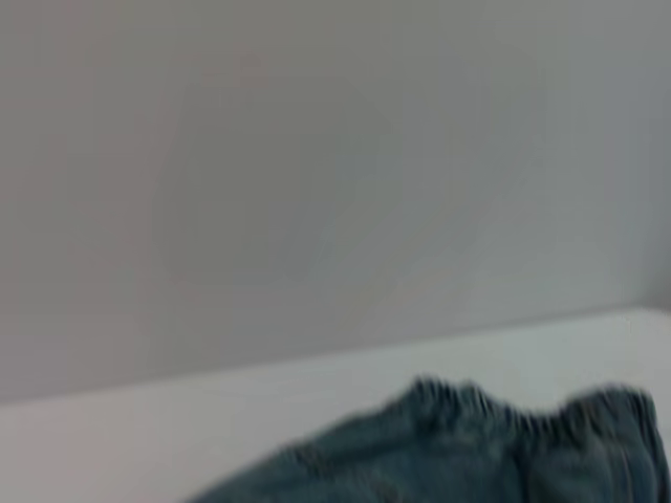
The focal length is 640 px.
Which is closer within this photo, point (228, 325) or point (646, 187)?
point (228, 325)

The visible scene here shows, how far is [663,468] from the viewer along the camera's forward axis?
1.046 ft

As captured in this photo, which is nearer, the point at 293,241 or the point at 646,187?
the point at 293,241

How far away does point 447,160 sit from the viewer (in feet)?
1.683

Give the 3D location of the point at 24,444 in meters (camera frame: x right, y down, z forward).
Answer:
(-0.180, 0.113, 0.382)

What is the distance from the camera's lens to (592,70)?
54.8 cm

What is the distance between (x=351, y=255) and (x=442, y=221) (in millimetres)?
89

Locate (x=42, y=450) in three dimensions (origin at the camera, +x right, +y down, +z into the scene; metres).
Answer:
(-0.168, 0.115, 0.379)

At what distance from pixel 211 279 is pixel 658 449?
0.944 ft

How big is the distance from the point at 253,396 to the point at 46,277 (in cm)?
16.1

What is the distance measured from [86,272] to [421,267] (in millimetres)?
267

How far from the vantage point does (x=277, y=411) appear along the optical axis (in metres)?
0.442

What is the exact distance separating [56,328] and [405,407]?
0.730 ft

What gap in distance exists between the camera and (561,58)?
528mm

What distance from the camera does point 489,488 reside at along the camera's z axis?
31.8 cm

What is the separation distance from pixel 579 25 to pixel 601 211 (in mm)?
184

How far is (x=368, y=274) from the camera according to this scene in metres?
0.513

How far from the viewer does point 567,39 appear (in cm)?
52.4

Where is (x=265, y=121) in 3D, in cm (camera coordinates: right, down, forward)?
(-4.2, -8.9, 42.8)

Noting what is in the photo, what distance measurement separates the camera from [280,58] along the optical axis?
0.419 meters

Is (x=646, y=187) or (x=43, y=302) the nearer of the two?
(x=43, y=302)
